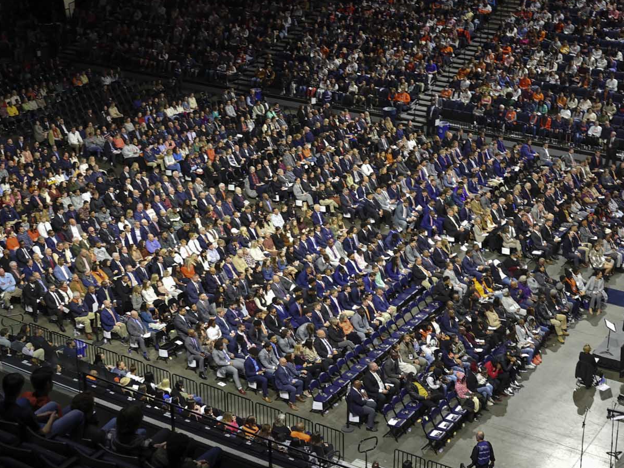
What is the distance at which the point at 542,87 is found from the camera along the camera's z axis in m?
34.8

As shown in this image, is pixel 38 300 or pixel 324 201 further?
pixel 324 201

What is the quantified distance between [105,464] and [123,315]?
43.0 ft

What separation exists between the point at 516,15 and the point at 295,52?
850cm

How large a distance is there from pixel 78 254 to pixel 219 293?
3.82m

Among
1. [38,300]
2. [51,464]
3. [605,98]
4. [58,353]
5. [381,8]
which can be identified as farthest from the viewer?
[381,8]

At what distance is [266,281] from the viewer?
77.3 ft

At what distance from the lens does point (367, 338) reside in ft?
72.4

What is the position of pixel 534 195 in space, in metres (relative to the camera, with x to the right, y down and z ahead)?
(5.87, -1.02, 27.75)

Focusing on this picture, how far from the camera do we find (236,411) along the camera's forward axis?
20.5m

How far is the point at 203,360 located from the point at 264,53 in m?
21.8

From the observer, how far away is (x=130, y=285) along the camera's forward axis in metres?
23.3

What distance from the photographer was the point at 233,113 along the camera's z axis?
35.8m

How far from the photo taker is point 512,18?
39.4m

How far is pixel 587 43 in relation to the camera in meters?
36.3

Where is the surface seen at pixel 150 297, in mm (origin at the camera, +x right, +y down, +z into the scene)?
(-3504, 1355, 23041)

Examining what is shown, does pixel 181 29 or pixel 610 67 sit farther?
pixel 181 29

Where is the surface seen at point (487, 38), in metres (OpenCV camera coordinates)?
(6.63, -7.40, 39.29)

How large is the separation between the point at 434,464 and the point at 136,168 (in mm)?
15427

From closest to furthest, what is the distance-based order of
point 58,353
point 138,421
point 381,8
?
point 138,421 → point 58,353 → point 381,8

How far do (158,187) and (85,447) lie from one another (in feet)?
62.6

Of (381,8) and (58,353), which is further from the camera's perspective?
(381,8)

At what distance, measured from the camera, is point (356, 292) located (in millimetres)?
23037
